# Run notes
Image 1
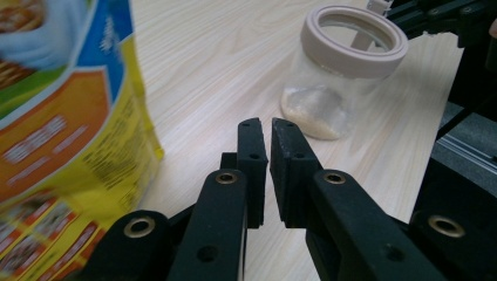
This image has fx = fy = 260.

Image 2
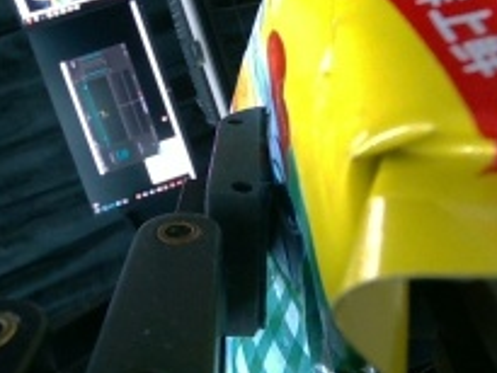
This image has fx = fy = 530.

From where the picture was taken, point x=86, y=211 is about 225.4 centimeters away.
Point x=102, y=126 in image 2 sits 178.2 centimeters from the camera.
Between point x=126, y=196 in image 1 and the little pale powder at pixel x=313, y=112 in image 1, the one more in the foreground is point x=126, y=196 in image 1.
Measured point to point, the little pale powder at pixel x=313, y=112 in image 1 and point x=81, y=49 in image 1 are 18.1 centimeters apart.
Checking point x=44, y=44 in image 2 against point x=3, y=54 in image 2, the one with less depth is point x=44, y=44 in image 2.
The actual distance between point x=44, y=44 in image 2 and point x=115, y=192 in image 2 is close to 53.6 centimeters.
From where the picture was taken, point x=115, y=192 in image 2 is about 183.5 centimeters away.
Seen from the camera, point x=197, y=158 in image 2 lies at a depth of 183.7 centimeters.
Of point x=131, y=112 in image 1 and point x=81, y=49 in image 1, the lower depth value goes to point x=81, y=49 in image 1.
